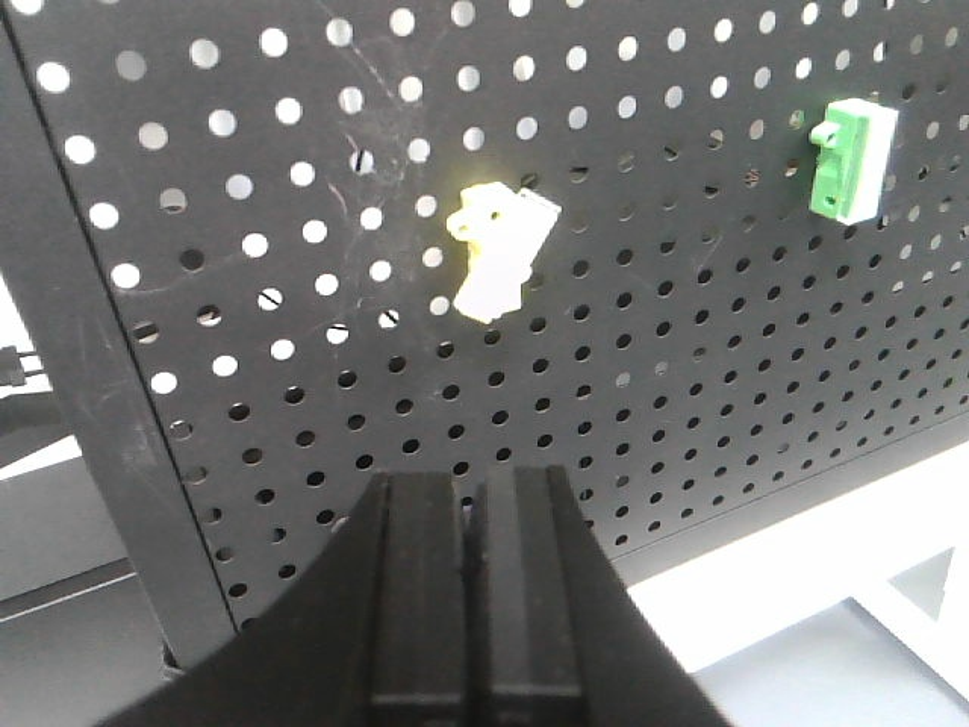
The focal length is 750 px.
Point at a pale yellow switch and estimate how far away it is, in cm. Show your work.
Position in the image: (497, 250)
Edges: (462, 313), (514, 190)
Apparent size = √((514 − 462)² + (313 − 190)²) = 134 px
Real size ≈ 3.7 cm
Depth = focal length × real size ÷ apparent size = 750 × 3.7 ÷ 134 = 20.7 cm
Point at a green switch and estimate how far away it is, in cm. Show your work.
Position in the image: (851, 159)
Edges: (834, 220), (859, 98)
Apparent size = √((859 − 834)² + (220 − 98)²) = 125 px
Real size ≈ 3.8 cm
Depth = focal length × real size ÷ apparent size = 750 × 3.8 ÷ 125 = 22.8 cm
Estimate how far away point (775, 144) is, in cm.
24.3
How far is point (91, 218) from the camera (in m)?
0.176
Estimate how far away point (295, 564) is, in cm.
24.3
